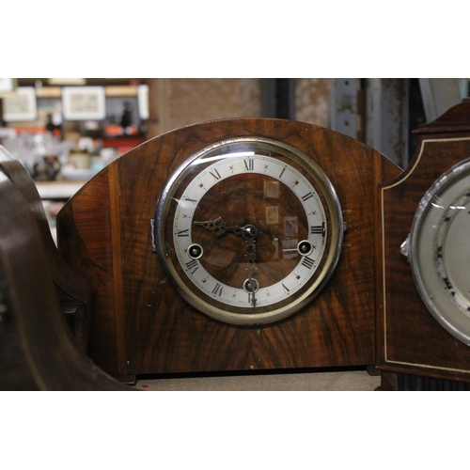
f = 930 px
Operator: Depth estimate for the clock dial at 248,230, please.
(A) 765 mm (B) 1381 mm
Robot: A
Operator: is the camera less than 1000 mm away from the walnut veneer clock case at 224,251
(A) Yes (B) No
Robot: A
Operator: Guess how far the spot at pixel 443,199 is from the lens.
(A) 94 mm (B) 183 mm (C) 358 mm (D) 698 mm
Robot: D
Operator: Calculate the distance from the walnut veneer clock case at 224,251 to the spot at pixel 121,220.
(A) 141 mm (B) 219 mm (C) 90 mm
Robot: C
